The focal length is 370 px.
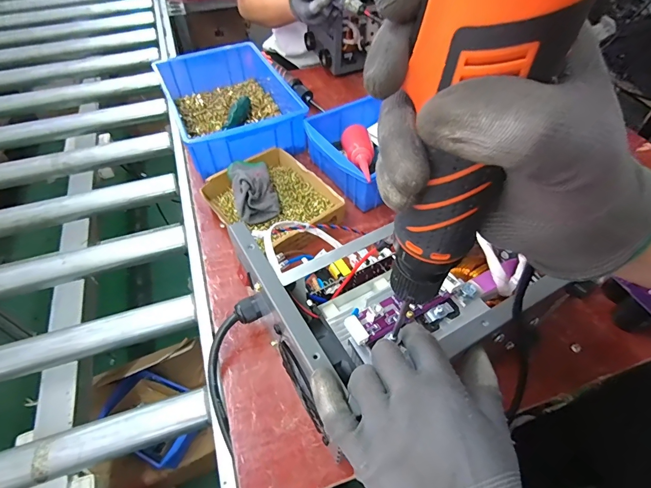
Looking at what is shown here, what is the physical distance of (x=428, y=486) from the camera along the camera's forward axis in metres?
0.209

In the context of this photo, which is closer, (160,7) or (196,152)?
(196,152)

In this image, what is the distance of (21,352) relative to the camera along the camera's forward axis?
1.681 ft

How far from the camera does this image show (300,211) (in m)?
0.556

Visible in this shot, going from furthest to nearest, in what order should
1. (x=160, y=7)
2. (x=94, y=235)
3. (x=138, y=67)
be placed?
(x=160, y=7) → (x=138, y=67) → (x=94, y=235)

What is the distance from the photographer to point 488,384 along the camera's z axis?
26.2 centimetres

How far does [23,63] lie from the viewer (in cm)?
110.1

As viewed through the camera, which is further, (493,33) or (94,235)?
(94,235)

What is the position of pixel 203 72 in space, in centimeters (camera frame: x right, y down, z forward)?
(-25.2, -35.6, 77.0)

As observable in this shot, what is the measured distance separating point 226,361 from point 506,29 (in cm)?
41.1

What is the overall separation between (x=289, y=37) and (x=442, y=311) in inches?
36.20

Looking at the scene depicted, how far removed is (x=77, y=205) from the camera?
710 millimetres

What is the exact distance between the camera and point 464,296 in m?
0.335

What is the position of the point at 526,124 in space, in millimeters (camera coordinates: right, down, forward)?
(56, -33, 104)

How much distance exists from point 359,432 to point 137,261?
21.49 inches

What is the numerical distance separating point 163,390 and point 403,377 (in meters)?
0.978

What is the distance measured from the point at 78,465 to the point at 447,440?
0.444 m

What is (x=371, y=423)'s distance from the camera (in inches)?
9.00

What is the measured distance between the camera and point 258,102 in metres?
0.738

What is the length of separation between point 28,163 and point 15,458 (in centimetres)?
61.7

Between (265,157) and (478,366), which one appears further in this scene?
(265,157)

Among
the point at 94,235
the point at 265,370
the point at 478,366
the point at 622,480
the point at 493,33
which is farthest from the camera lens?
the point at 94,235

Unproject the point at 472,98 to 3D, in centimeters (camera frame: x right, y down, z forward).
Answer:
(4.3, -4.3, 11.0)
